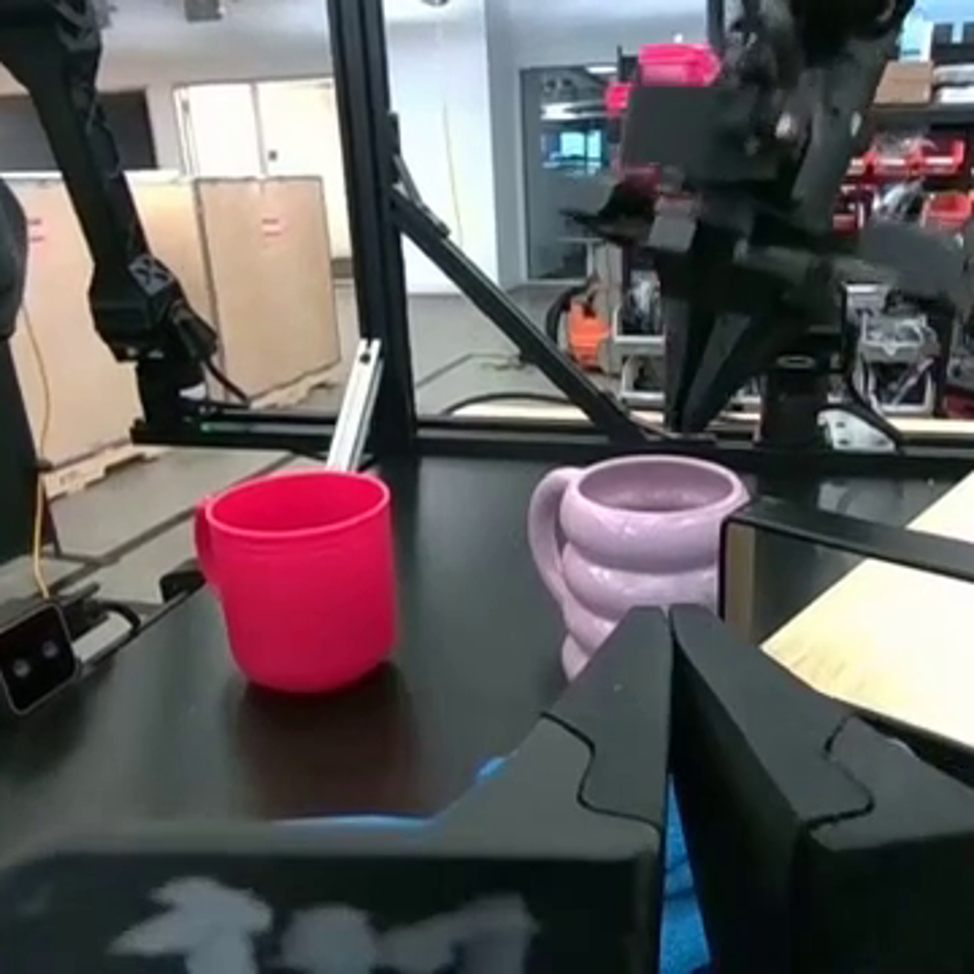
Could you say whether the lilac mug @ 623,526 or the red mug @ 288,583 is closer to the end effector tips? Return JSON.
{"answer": "lilac mug"}
